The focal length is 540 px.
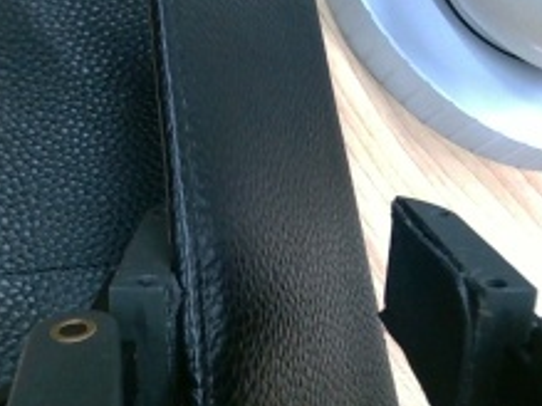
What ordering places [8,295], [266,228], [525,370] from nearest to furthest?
[525,370] → [266,228] → [8,295]

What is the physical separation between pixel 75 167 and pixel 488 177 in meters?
0.140

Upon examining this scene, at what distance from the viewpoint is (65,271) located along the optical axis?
0.113m

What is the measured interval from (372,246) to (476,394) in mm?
94

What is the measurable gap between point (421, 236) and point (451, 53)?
0.118 metres

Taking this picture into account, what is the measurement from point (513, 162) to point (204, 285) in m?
0.154

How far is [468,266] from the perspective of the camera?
0.255 feet

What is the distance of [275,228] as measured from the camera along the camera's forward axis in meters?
0.095

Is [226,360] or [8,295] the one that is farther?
[8,295]

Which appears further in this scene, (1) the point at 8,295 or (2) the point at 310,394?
(1) the point at 8,295

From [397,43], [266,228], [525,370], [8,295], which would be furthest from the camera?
[397,43]

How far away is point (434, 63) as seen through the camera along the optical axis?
0.182m

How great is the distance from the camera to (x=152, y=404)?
72 millimetres

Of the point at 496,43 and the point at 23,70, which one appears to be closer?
the point at 23,70

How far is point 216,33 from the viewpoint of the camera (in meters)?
0.097

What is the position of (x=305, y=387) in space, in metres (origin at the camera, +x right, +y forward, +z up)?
(0.006, 0.088, -0.030)

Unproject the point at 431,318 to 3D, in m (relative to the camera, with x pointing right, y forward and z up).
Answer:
(0.025, 0.084, -0.018)

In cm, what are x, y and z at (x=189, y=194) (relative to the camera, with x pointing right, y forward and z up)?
(-1.2, 8.0, 0.1)

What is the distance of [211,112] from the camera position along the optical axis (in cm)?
8.9

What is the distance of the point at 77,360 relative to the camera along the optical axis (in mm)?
61

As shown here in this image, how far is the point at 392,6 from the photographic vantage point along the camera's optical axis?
0.183 m

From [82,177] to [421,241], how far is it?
78mm
